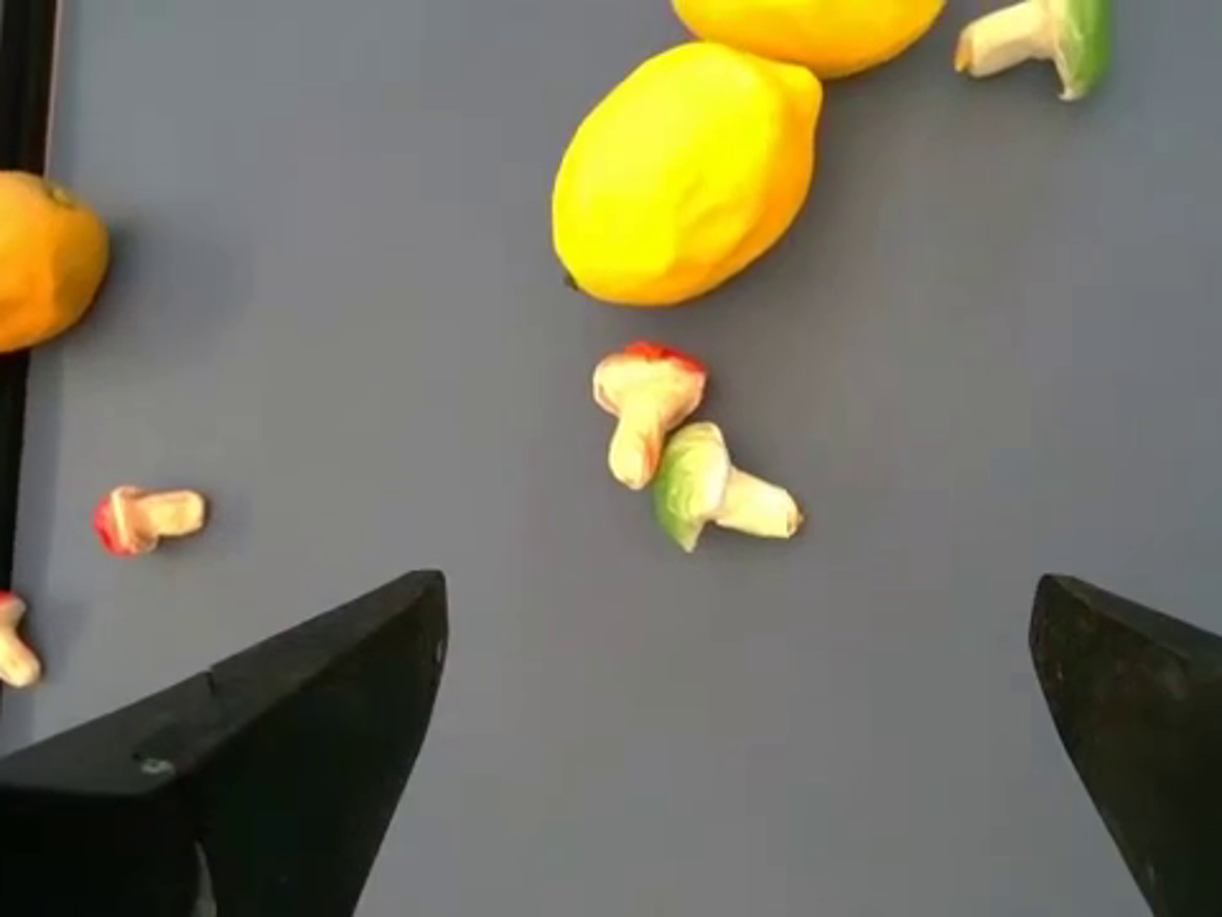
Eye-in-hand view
From where the picture was taken, the lemon at 683,177 is about 0.18 meters away.
The true width of the lemon at 683,177 is 0.06 meters.
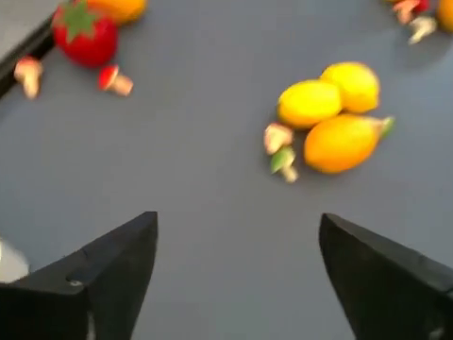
From where the picture was taken, the orange at 343,140 is about 0.30 meters away.
The true width of the orange at 343,140 is 0.08 meters.
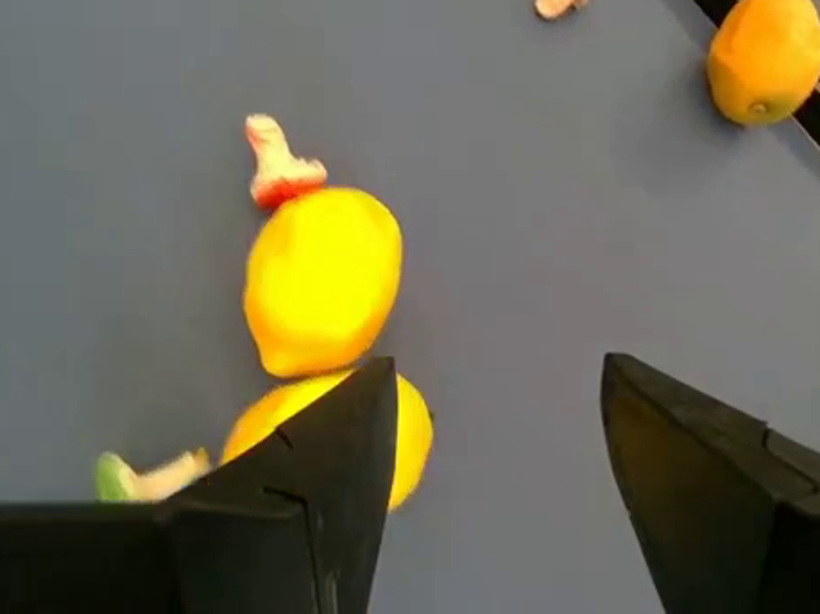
From where the picture was taken, the yellow lemon at 324,256 is about 0.19 meters away.
The true width of the yellow lemon at 324,256 is 0.05 meters.
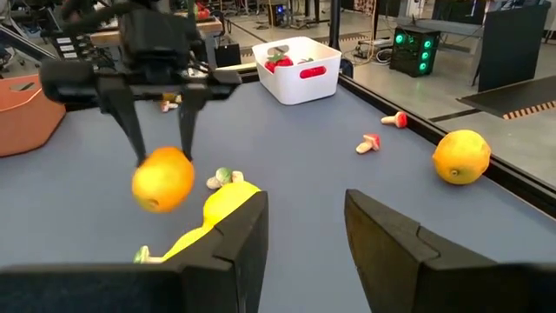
From where the picture was taken, the yellow lemon at 462,153 is about 0.31 meters away.
The true width of the orange fruit at 162,178 is 0.06 meters.
